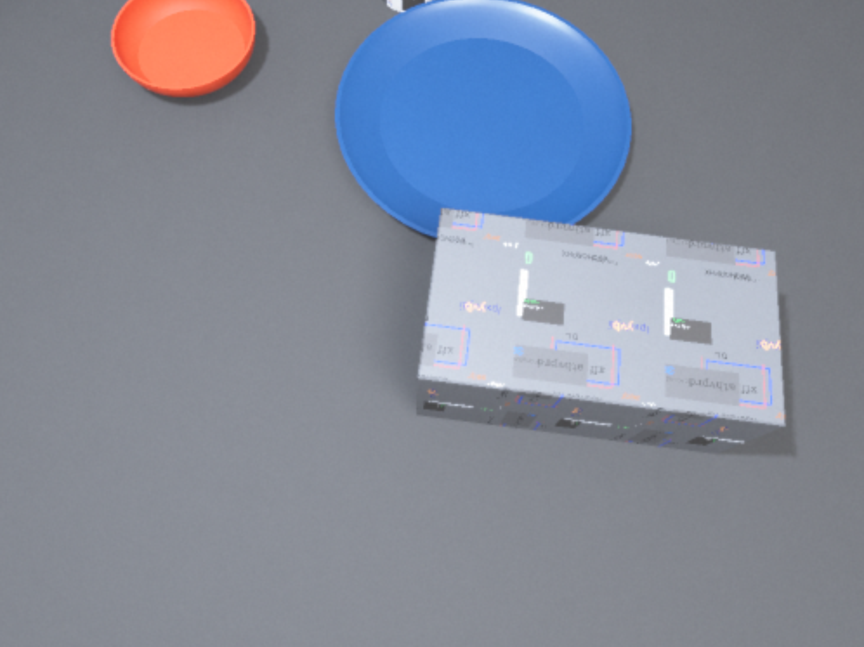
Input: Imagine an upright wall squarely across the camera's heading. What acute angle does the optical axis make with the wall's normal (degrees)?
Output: 72
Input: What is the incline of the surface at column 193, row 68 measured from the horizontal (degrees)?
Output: 0
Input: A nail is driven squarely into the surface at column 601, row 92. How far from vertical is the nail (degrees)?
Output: 23
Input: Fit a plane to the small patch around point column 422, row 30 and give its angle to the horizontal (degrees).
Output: 23
